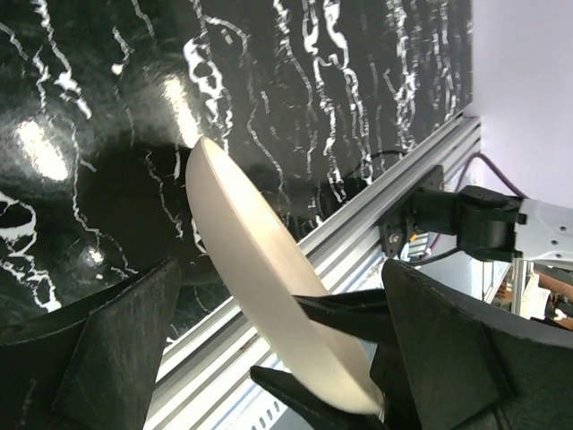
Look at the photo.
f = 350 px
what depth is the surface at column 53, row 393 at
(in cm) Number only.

6.3

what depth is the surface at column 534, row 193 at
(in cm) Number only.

71.4

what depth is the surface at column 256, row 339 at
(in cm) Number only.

34.4

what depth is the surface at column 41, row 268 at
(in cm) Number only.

20.4

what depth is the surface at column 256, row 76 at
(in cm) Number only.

29.3

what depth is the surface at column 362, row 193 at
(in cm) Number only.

43.9

